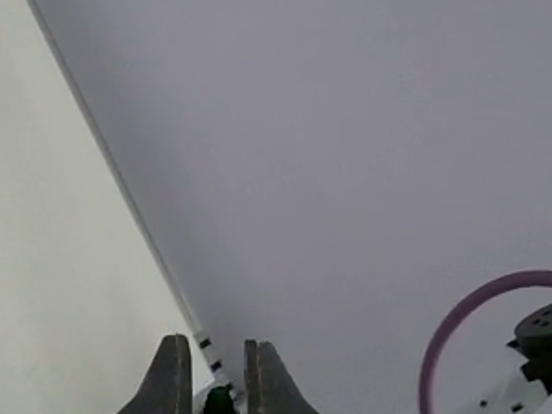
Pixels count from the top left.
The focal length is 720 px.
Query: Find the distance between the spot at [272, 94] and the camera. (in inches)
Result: 33.0
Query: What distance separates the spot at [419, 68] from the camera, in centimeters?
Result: 78.4
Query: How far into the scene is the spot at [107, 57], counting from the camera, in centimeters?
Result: 90.3
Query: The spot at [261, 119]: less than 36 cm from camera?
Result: no
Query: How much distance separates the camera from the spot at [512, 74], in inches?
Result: 29.7
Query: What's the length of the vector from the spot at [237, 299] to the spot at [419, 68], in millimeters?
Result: 341
